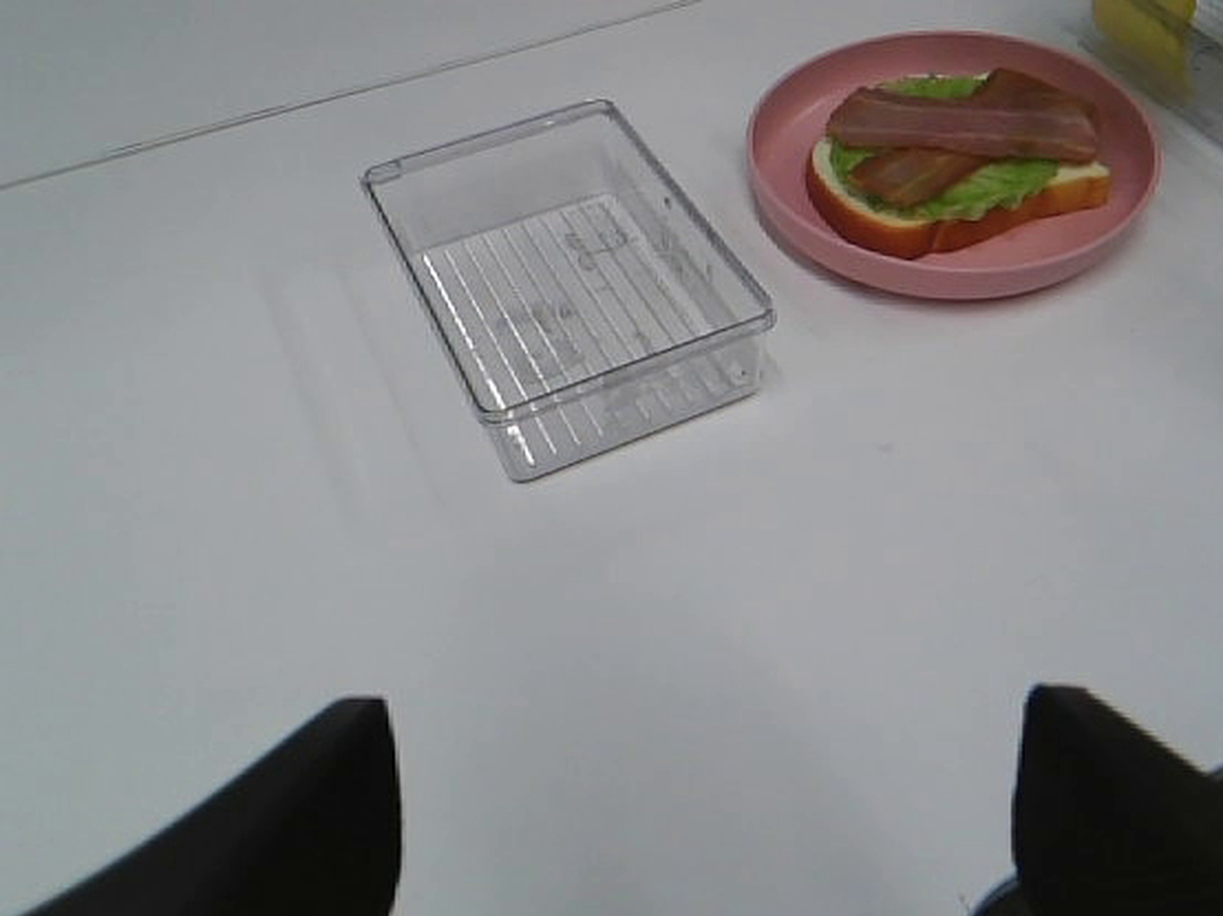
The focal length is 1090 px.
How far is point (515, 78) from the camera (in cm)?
67.5
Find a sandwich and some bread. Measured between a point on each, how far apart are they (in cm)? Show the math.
Sandwich: pixel (930, 164), depth ≈ 54.7 cm
Bread: pixel (1082, 186), depth ≈ 55.2 cm
Offset across the image ≈ 7.8 cm
Depth offset = 55.2 - 54.7 = 0.5 cm
Straight-line distance = √(offset across the image² + depth offset²) = √(7.8² + 0.5²) = 7.8 cm
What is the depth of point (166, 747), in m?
0.394
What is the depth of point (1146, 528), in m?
0.439
